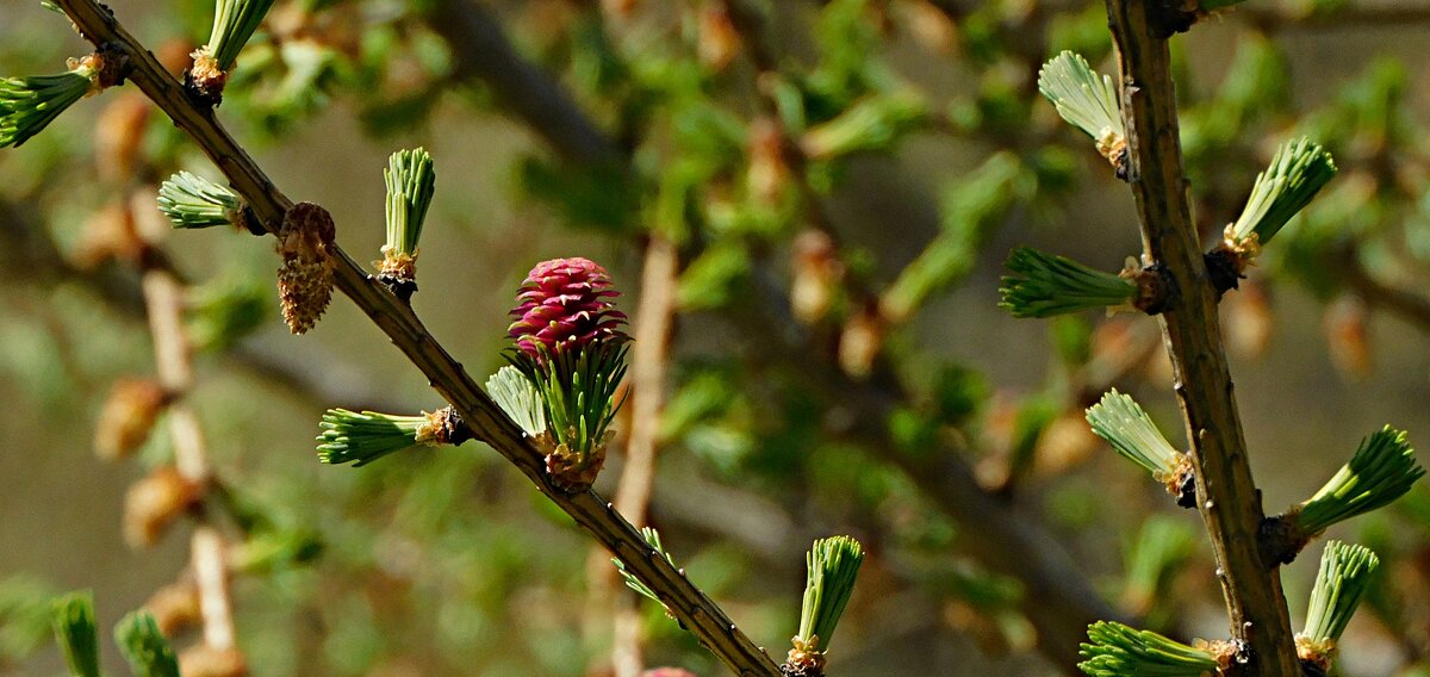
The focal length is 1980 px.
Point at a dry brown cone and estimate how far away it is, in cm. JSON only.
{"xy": [305, 265], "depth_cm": 18.2}
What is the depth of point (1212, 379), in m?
0.185
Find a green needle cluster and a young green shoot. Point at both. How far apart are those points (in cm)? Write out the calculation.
Green needle cluster: at (1058, 285), depth ≈ 18.2 cm
Young green shoot: at (405, 216), depth ≈ 19.3 cm
Offset across the image ≈ 6.2 cm
Depth offset = 19.3 − 18.2 = 1.1 cm
Distance = √(offset across the image² + depth offset²) = √(6.2² + 1.1²) = 6.3 cm
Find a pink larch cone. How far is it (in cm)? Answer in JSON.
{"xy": [565, 308], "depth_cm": 19.3}
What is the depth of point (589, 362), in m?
0.192
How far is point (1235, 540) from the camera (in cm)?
18.8
